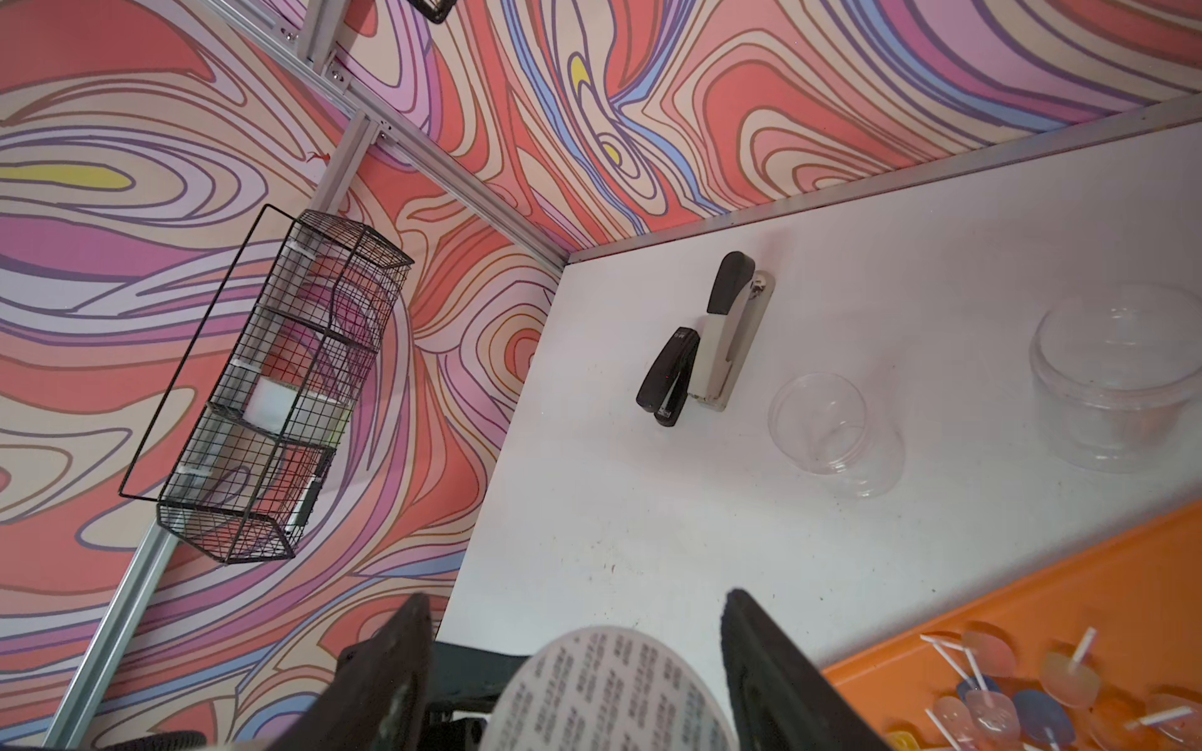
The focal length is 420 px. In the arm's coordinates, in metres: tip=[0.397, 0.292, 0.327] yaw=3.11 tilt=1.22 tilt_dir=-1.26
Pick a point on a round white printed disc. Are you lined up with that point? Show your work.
Round white printed disc: pixel (607, 692)
Where the gripper would land if lowered straight down: (898, 674)
Gap right in the picture: about 0.007 m (as if seen from straight overhead; perspective puts the point's pixel left of the landing spot)
Gap up in the picture: about -0.014 m
Picture right, in the arm's axes = (cos(yaw), sin(yaw)) = (cos(3.11), sin(3.11)) = (-1.000, 0.032)
Picture up, in the arm's axes = (-sin(yaw), cos(yaw)) = (-0.032, -1.000)
Move = gap right * picture right + gap up * picture up = 0.007 * (-1.000, 0.032) + (-0.014) * (-0.032, -1.000) = (-0.007, 0.014) m
Goal = tip + move = (0.397, 0.292) + (-0.007, 0.014) = (0.390, 0.306) m
Length of the move = sqrt((-0.007)^2 + 0.014^2) = 0.016 m
Lined up (within 0.02 m)? 0.016 < 0.02, so yes
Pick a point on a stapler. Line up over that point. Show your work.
Stapler: pixel (740, 293)
Where the gripper would land if lowered straight down: (898, 674)
Gap right in the picture: about -0.017 m
Gap up in the picture: about 0.306 m
Picture right, in the arm's axes = (cos(yaw), sin(yaw)) = (cos(3.11), sin(3.11)) = (-1.000, 0.032)
Picture up, in the arm's axes = (-sin(yaw), cos(yaw)) = (-0.032, -1.000)
Move = gap right * picture right + gap up * picture up = -0.017 * (-1.000, 0.032) + 0.306 * (-0.032, -1.000) = (0.007, -0.307) m
Goal = tip + move = (0.397, 0.292) + (0.007, -0.307) = (0.404, -0.015) m
Length of the move = sqrt(0.007^2 + (-0.307)^2) = 0.307 m
Lined up already (within 0.02 m)? 0.307 >= 0.02, so no
